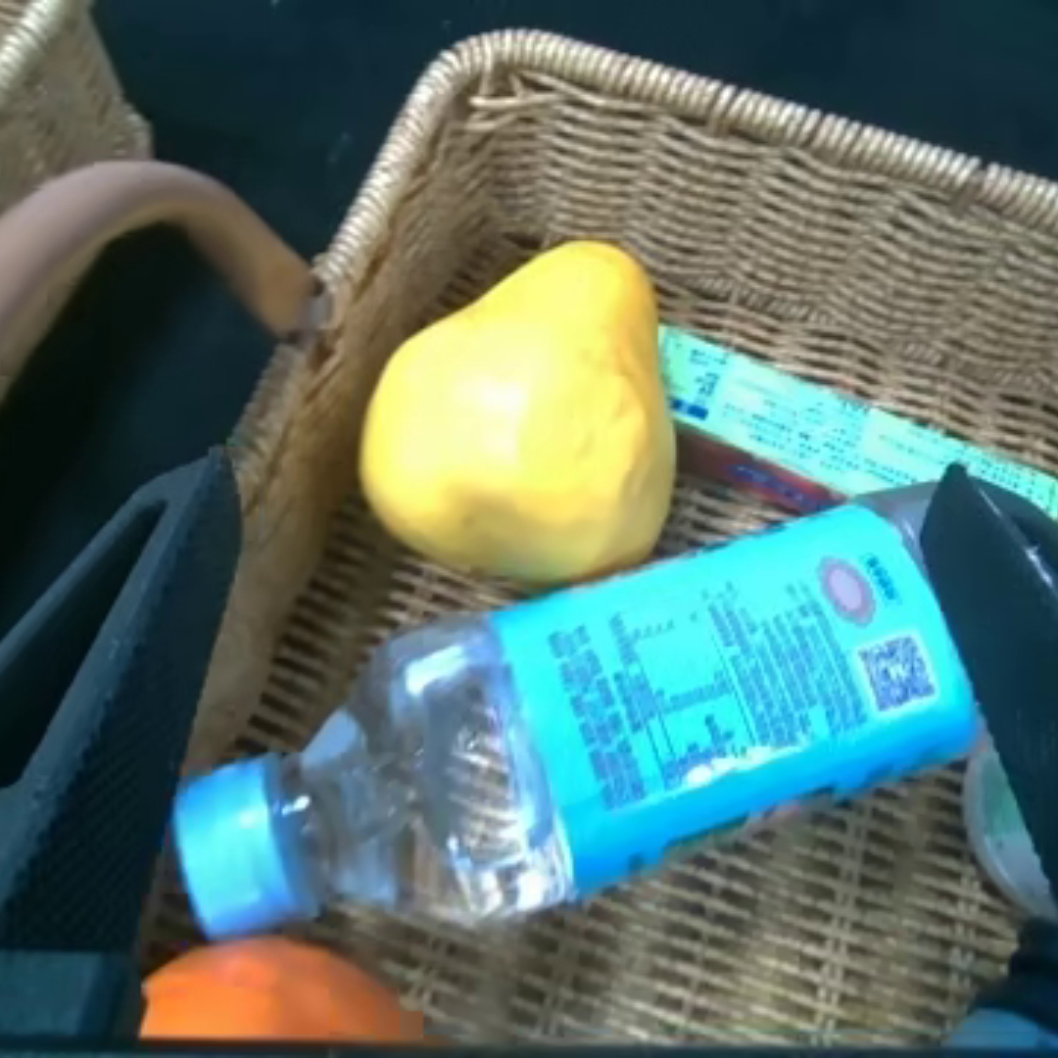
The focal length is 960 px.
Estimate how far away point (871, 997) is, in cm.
21.1
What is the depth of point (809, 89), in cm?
32.0
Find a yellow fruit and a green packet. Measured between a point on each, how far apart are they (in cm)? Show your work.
Yellow fruit: pixel (521, 427), depth ≈ 18.3 cm
Green packet: pixel (783, 439), depth ≈ 23.8 cm
Gap across the image ≈ 6.6 cm
Depth gap = 23.8 − 18.3 = 5.5 cm
Total distance = √(gap across the image² + depth gap²) = √(6.6² + 5.5²) = 8.6 cm
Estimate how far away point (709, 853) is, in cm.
22.1
